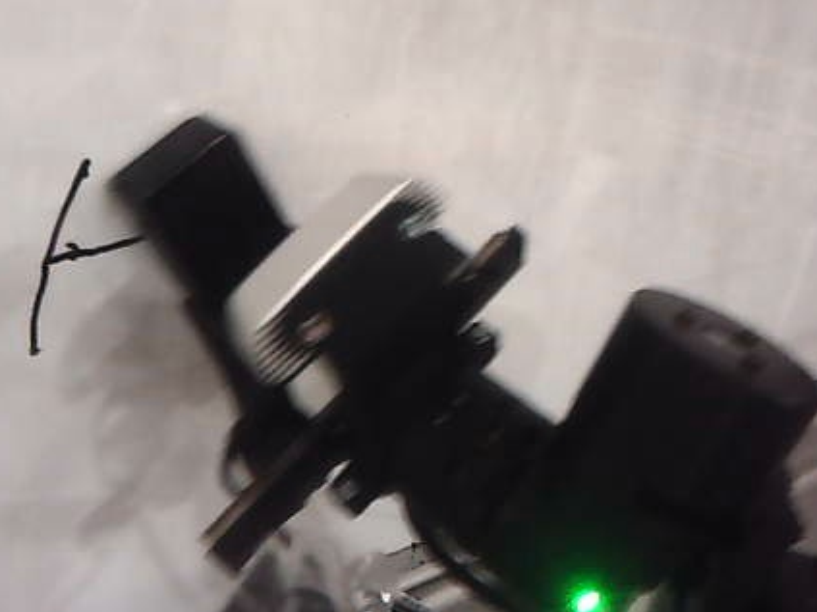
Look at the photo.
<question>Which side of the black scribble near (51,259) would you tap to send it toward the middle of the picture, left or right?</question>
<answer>left</answer>
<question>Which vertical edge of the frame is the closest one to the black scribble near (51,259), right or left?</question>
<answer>left</answer>
